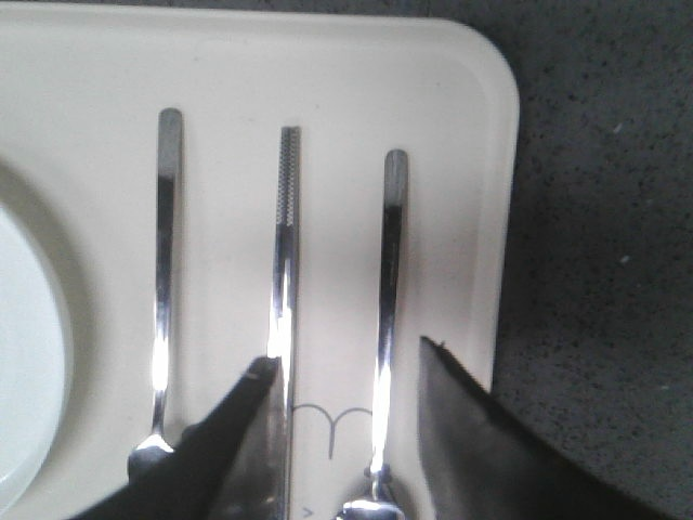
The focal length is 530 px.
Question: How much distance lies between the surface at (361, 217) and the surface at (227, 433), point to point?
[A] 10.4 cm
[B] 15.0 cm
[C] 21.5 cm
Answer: [B]

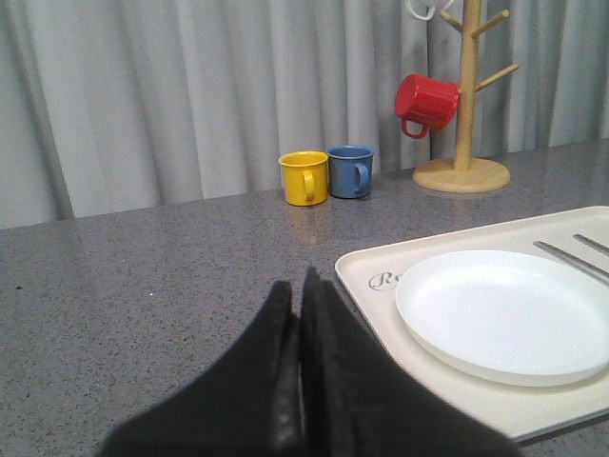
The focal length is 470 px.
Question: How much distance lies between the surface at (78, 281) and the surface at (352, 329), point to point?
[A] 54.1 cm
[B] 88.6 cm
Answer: [A]

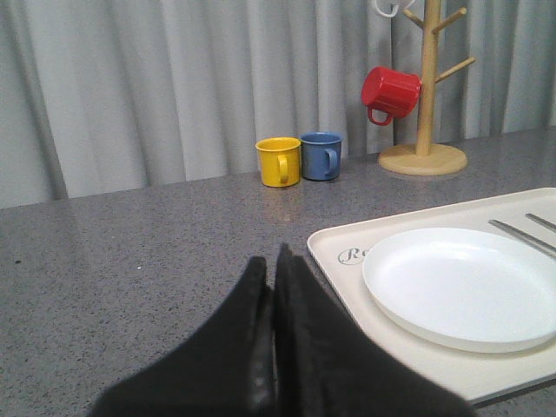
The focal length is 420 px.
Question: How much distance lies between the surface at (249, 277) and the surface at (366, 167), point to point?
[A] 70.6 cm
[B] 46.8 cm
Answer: [A]

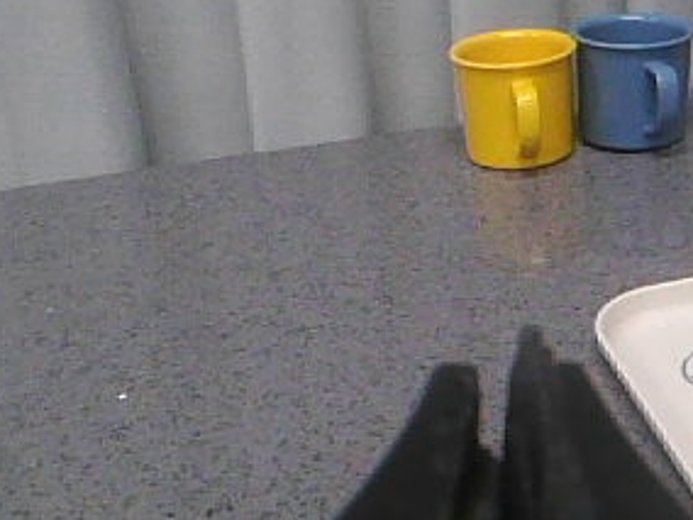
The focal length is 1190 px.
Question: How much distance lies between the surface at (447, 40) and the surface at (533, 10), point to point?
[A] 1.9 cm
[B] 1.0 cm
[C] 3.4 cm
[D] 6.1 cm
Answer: [D]

